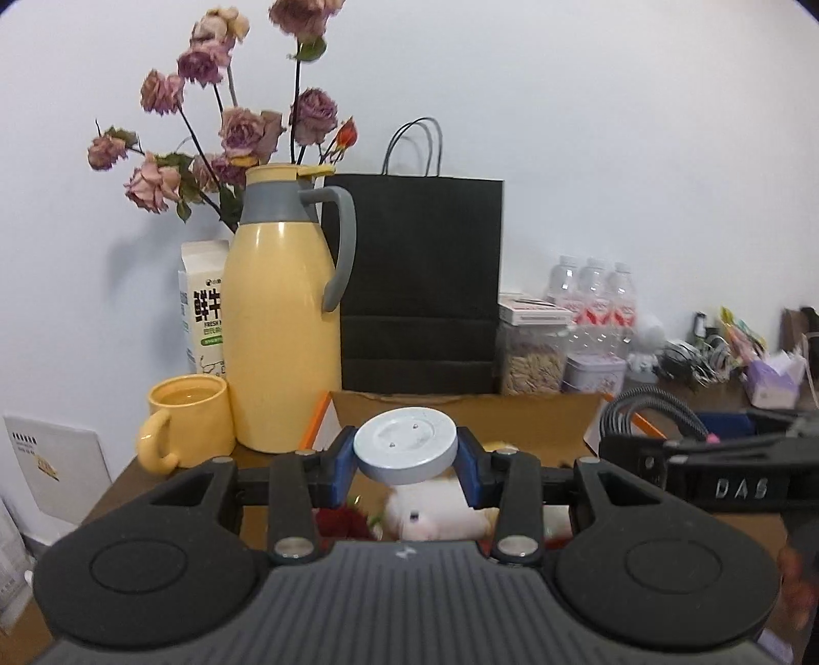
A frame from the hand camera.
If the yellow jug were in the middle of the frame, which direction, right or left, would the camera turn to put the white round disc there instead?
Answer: right
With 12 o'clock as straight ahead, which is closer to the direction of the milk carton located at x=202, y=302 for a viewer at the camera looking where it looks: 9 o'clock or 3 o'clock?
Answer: 9 o'clock
